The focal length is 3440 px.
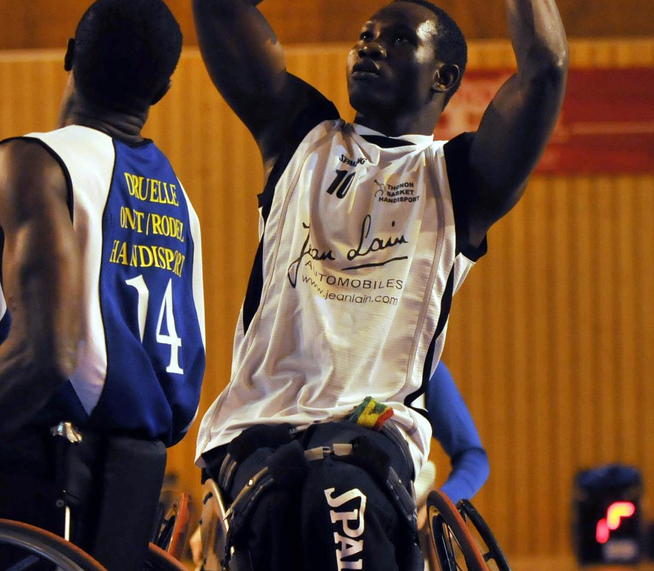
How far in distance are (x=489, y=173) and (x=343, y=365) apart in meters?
0.47

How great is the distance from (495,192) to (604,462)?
16.8 metres

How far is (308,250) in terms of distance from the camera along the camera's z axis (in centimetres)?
649

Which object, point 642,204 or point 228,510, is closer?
point 228,510

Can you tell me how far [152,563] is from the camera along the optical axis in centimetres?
567

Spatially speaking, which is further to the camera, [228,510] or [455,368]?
[455,368]

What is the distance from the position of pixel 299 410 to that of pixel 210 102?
1741 cm

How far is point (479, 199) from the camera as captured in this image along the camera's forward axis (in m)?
6.51

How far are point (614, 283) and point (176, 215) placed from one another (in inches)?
684

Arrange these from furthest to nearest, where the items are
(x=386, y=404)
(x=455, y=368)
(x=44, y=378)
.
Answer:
(x=455, y=368), (x=386, y=404), (x=44, y=378)

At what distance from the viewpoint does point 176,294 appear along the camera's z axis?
591 cm

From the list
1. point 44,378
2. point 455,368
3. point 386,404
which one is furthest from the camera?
point 455,368

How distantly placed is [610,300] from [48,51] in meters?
4.27

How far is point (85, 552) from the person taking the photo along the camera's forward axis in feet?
17.5

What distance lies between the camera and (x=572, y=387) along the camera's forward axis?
76.1ft

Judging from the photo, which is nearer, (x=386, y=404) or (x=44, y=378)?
(x=44, y=378)

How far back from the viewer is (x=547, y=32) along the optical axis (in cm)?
626

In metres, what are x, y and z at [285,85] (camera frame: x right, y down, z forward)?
(-0.08, -0.40, 6.83)

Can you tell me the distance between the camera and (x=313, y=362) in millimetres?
6302

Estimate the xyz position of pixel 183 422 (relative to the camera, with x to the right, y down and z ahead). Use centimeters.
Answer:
(-24, 23, 580)

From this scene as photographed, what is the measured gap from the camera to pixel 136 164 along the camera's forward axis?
5855mm

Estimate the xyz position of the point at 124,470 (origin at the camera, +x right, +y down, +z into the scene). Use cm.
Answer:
(-33, 30, 553)

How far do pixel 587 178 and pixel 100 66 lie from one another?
689 inches
